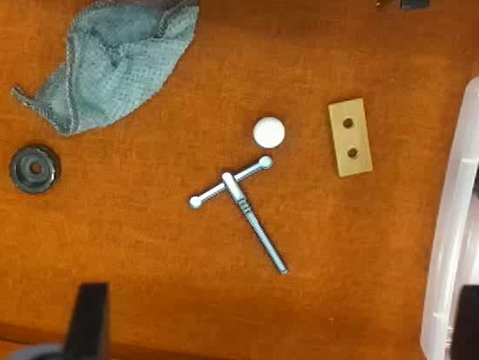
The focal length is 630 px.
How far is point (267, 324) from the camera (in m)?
0.834
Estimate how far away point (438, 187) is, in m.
0.785
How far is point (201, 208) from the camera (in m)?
0.808
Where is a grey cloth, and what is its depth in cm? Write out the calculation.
Position in the image: (130, 35)
Endpoints: (73, 20), (155, 91)
Span in pixels = √((155 - 73)² + (91 - 20)²) = 108 px
True span ≈ 12.4 cm
Distance from the camera = focal length × true span / span in pixels = 630 × 12.4 / 108 = 72.3 cm
